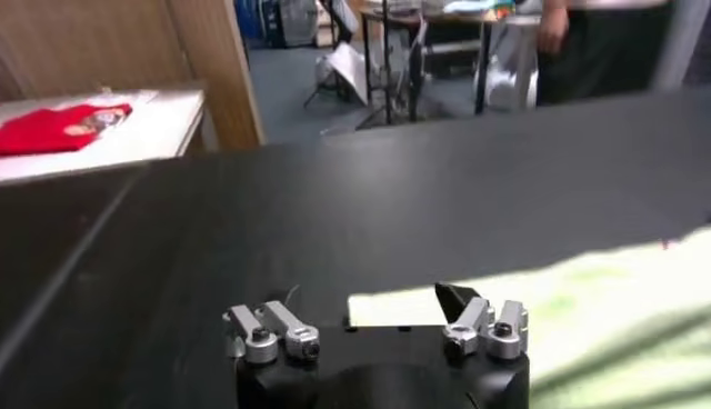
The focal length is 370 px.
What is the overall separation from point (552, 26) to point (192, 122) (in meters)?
1.079

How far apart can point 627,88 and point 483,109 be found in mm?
1432

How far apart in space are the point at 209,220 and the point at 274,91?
3738mm

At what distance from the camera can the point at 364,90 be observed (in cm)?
324.4

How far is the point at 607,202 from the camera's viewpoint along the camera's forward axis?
409 millimetres

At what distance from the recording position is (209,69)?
1.097m

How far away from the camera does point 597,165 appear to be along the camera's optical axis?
480 mm

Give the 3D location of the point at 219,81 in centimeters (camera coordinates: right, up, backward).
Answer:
(-40.1, 36.4, -106.9)

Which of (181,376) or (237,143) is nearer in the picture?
(181,376)

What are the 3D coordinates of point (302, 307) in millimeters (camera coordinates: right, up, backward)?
(-46, -87, -313)

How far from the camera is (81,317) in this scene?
1.043 feet

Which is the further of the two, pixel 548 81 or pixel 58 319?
pixel 548 81

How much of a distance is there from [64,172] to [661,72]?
5.345 ft

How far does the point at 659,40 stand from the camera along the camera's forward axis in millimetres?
1158

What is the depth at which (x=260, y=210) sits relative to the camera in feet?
1.465

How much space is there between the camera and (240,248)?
1.264ft

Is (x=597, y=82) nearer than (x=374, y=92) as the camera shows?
Yes
